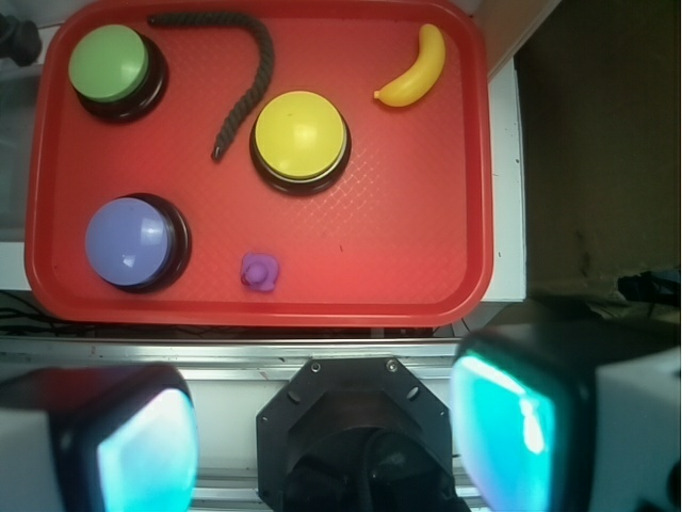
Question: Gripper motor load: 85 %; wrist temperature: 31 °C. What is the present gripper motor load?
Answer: The gripper motor load is 85 %.

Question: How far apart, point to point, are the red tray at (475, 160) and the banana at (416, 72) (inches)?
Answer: Roughly 3.8 in

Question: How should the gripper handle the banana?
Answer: Grasp it gently around the middle.

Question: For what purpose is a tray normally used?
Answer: A tray is normally used to hold and carry items.

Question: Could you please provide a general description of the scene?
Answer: A red tray holds three dome-topped buttons in green, yellow and blue, along with a dark twisted rope, a yellow banana and a small purple object. Black mechanical parts and glowing cyan surfaces appear in front of the tray, and a brown floor is visible to the right.

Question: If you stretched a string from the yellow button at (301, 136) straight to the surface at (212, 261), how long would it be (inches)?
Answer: Roughly 5.2 in

